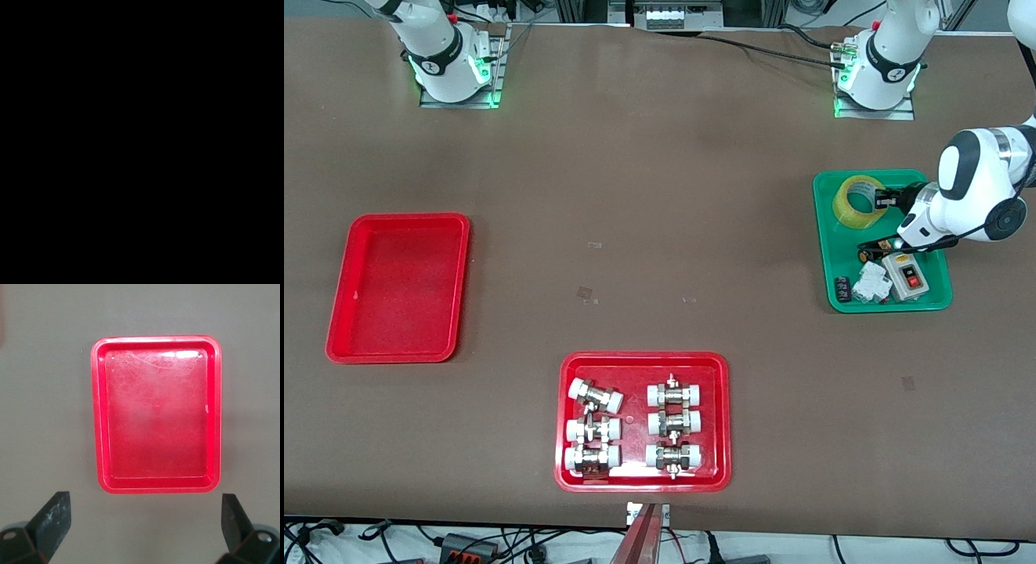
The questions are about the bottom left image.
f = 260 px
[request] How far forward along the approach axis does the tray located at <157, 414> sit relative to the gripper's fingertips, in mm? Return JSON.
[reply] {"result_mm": 406}
